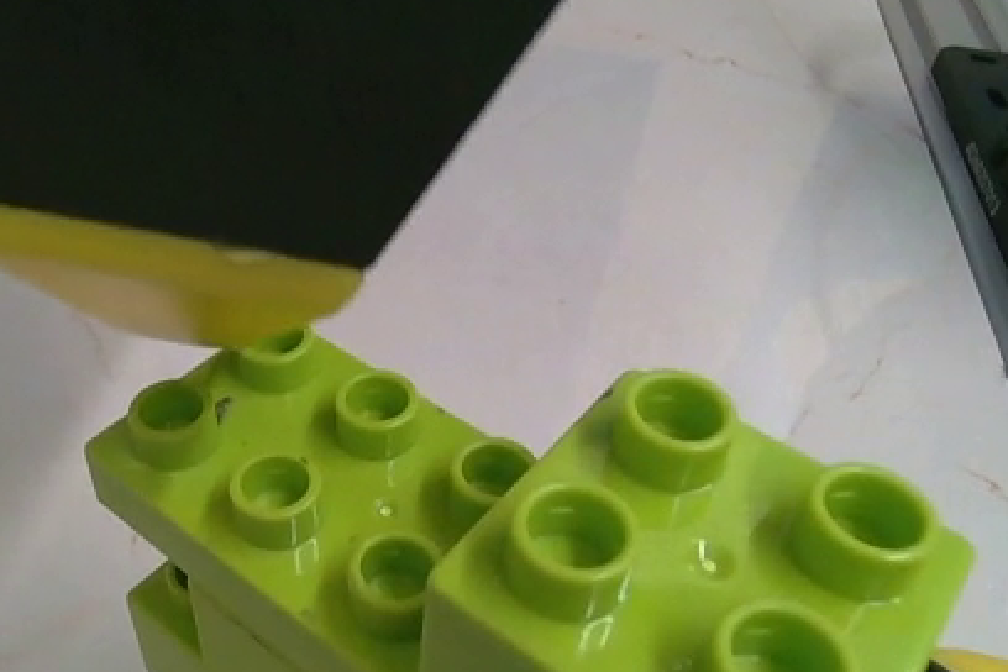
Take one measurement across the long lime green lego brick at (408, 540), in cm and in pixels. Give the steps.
True size ≈ 2.8 cm
Endpoints: (305, 670), (488, 440)
Size in pixels = √((488 − 305)² + (670 − 440)²) = 294 px
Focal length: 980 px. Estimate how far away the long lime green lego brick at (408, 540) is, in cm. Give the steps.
Depth = focal length × true size ÷ size in pixels = 980 × 2.8 ÷ 294 = 9.3 cm
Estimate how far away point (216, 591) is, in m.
0.10
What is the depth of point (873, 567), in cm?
7.0
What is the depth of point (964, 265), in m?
0.32
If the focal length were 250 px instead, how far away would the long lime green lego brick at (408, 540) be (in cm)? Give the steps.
Depth = focal length × true size ÷ size in pixels = 250 × 2.8 ÷ 294 = 2.4 cm
